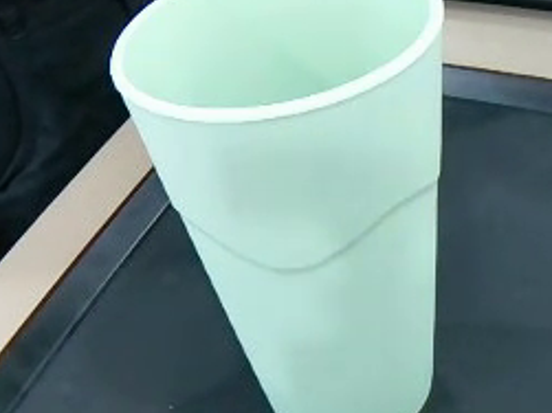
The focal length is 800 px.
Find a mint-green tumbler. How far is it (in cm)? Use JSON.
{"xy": [337, 143], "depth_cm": 18.0}
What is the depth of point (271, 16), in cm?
22.8
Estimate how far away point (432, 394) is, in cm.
30.7
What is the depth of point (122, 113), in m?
0.533
